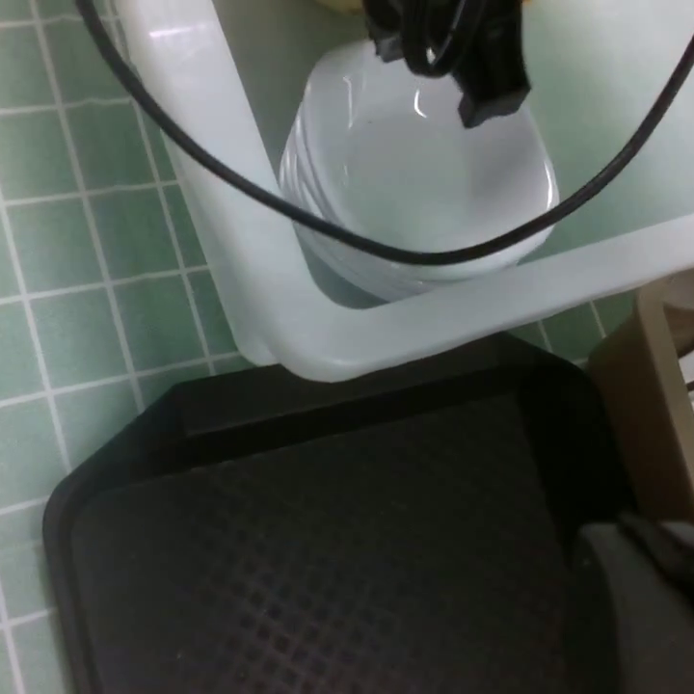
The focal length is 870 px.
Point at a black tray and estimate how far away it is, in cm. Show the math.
Pixel: (309, 536)
Endpoints: (45, 515), (617, 515)
Size in pixels = 617 - 45 = 572 px
True size ≈ 30.0 cm
Distance = focal length × true size / size in pixels = 870 × 30.0 / 572 = 45.6 cm
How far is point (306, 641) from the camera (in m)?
0.41
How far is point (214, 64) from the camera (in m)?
0.32
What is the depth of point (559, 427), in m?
0.48
